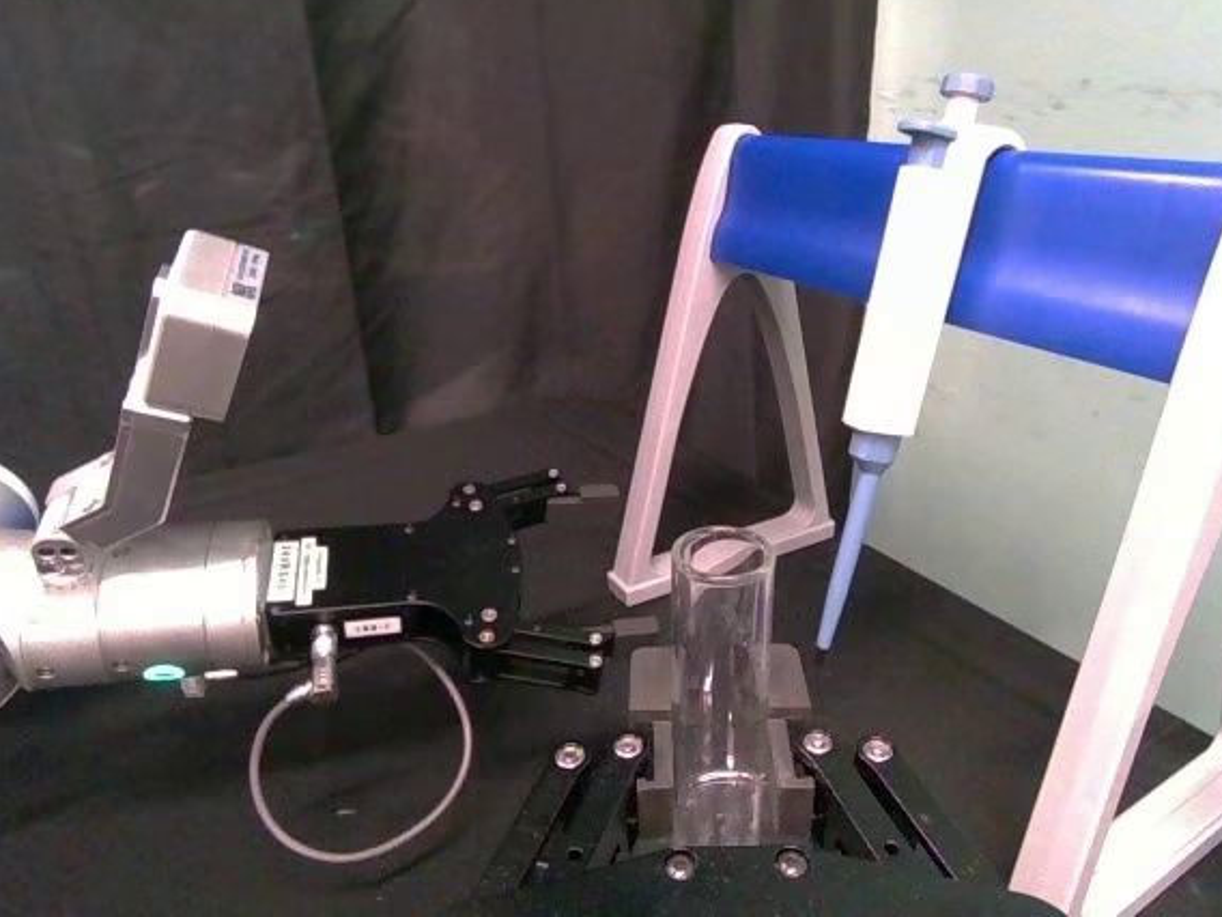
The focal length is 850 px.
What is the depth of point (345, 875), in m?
0.341
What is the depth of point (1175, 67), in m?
0.609
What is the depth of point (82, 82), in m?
0.557
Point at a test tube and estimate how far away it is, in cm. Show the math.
Location: (721, 562)
Edges: (677, 687), (767, 687)
Size in pixels = 767 - 677 = 90 px
Real size ≈ 1.5 cm
Depth = focal length × real size / size in pixels = 850 × 1.5 / 90 = 14.2 cm
